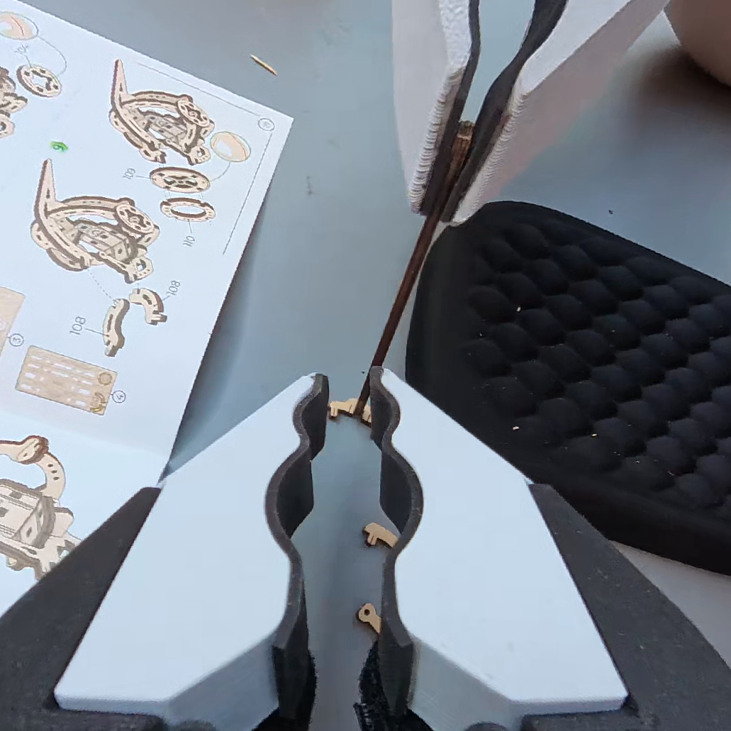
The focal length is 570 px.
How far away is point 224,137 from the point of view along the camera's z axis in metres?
0.22

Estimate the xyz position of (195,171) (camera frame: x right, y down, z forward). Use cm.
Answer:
(-6.0, -6.7, 20.9)

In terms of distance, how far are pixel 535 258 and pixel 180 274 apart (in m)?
0.13

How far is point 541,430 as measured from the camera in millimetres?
188

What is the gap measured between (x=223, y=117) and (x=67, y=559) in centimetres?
19.2

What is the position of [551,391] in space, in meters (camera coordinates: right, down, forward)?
(0.064, 0.010, 0.199)

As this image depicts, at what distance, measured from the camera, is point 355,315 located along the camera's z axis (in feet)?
0.68

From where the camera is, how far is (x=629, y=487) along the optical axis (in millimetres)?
189

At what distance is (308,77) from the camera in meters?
0.25

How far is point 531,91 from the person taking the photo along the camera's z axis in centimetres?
10.8

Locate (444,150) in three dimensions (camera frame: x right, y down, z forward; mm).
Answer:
(15, -40, 115)

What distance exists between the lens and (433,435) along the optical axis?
107 millimetres

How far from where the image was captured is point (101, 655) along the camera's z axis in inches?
2.54

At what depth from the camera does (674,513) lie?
19.0 cm
